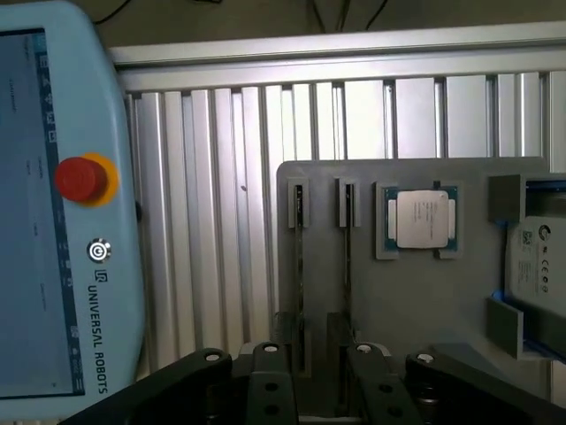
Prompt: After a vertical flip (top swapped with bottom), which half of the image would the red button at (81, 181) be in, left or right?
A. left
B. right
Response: A

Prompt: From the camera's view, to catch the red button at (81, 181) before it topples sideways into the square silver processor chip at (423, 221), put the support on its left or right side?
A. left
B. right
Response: B

